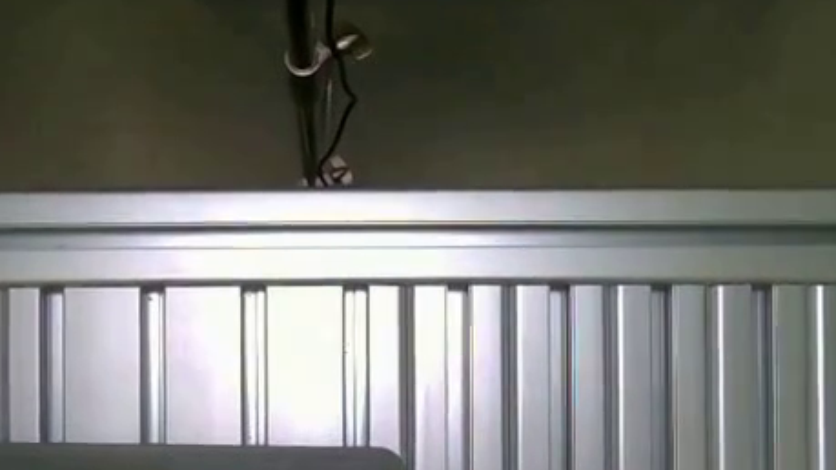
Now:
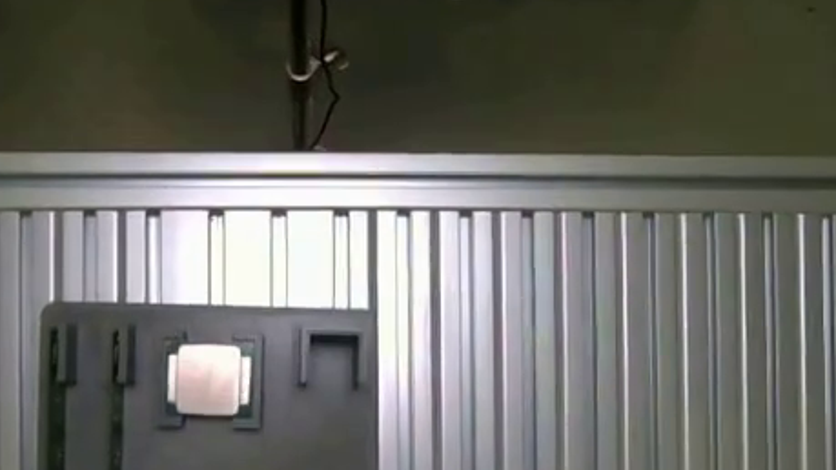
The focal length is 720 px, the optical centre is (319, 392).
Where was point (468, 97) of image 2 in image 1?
[512, 94]
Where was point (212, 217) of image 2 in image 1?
[147, 296]
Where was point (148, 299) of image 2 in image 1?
[42, 430]
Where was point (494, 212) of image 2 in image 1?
[603, 284]
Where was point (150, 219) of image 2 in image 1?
[48, 300]
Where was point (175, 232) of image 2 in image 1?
[88, 320]
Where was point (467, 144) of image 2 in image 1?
[510, 149]
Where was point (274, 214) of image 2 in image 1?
[245, 289]
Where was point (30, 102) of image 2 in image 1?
[8, 106]
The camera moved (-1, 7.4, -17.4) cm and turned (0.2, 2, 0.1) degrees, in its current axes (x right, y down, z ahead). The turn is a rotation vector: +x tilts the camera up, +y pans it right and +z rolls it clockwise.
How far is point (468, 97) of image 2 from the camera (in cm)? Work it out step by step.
Match in image 1: (512, 94)
Lens distortion: small
With the camera's turn undone = (512, 94) rotated by (-0.2, -2, -0.1) degrees = (485, 99)
Shift in x = 485 - 468 = 17 px
Pixels from centre = 485 - 319 = 166 px
Depth = (focal length * move right - pixels from centre * move ahead) / shift = (720 * (-1) - 166 * (-17.4)) / 17 = (-720 - (-2888.4)) / 17 = 2168.4 / 17 = 127.6 cm
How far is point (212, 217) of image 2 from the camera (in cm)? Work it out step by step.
Match in image 1: (147, 296)
Lens distortion: small
With the camera's turn undone = (147, 296) rotated by (-0.2, -2, -0.1) degrees = (120, 298)
Shift in x = 120 - 212 = -92 px
Pixels from centre = 120 - 319 = -199 px
Depth = (focal length * move right - pixels from centre * move ahead) / shift = (720 * (-1) - (-199) * (-17.4)) / (-92) = (-720 - 3462.6) / (-92) = -4182.6 / (-92) = 45.5 cm
